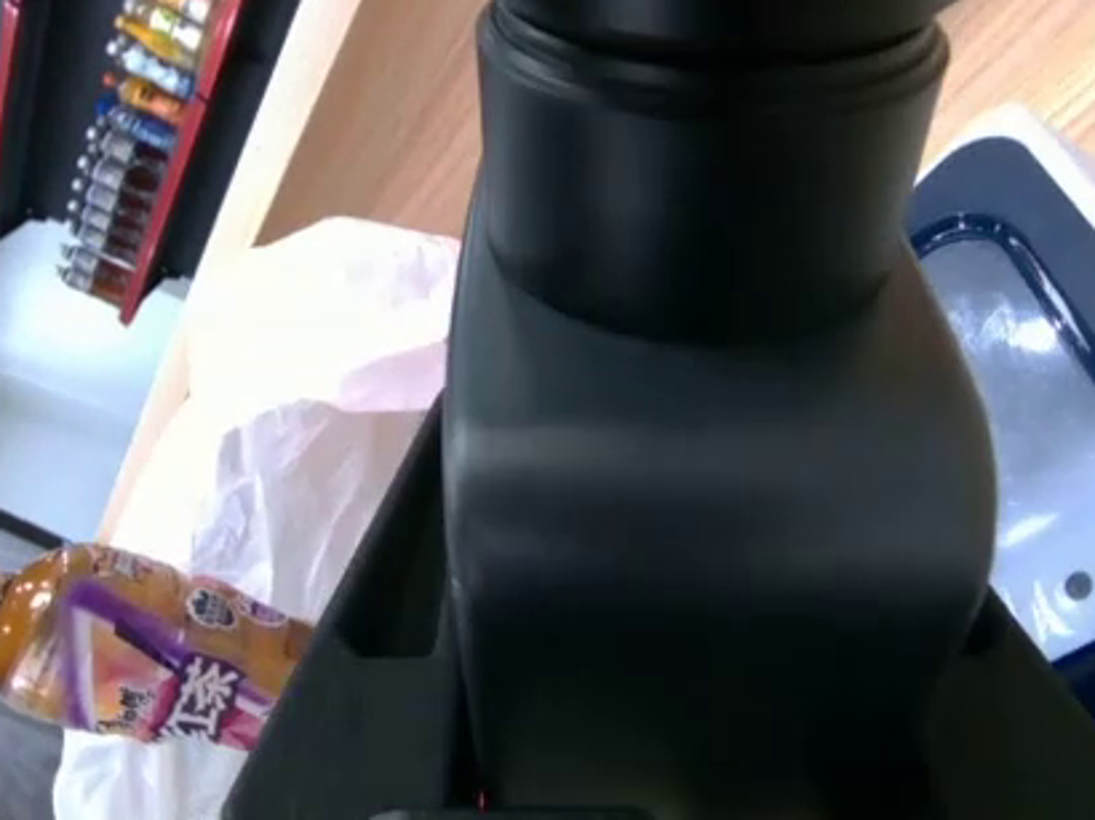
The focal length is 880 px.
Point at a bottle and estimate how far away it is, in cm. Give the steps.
Location: (137, 653)
Edges: (70, 726), (128, 554)
Apparent span = sqrt((128 - 70)^2 + (726 - 554)^2) = 182 px
Physical span: about 5.9 cm
Distance from the camera = focal length * physical span / apparent span = 880 * 5.9 / 182 = 28.5 cm
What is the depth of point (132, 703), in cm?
29.0
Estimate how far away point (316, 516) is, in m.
0.426
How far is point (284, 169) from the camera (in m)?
0.350
